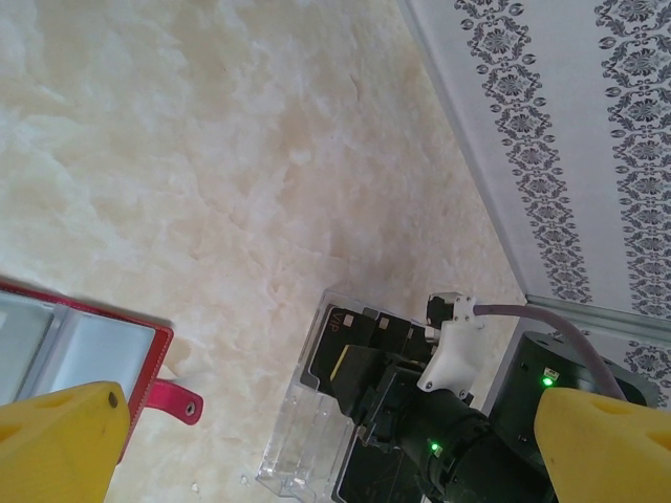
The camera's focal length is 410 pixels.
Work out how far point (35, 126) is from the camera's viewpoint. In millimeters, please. I'd say 244 millimeters.
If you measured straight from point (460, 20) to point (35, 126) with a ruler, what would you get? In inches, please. 17.6 inches
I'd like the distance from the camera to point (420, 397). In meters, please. Somewhere near 0.297 meters.
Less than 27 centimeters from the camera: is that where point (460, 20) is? No
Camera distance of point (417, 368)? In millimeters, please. It's about 319 millimeters away.
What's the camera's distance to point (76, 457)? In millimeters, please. 77 millimeters from the camera.
